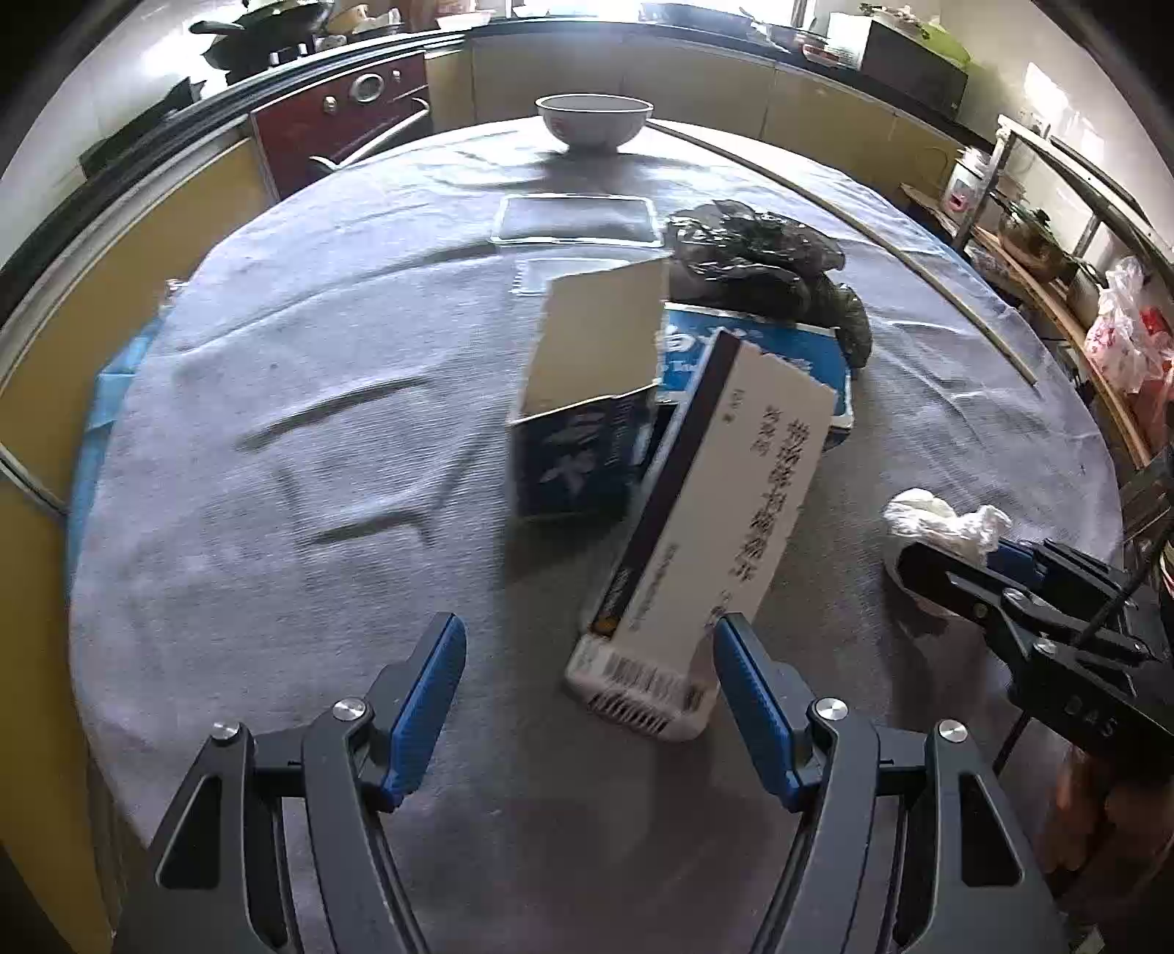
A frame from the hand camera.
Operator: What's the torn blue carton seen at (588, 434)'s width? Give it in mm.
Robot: approximately 32mm
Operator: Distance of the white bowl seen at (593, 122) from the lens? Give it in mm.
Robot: approximately 310mm
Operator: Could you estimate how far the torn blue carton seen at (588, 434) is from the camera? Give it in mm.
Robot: approximately 113mm
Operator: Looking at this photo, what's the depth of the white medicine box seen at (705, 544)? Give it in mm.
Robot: approximately 125mm
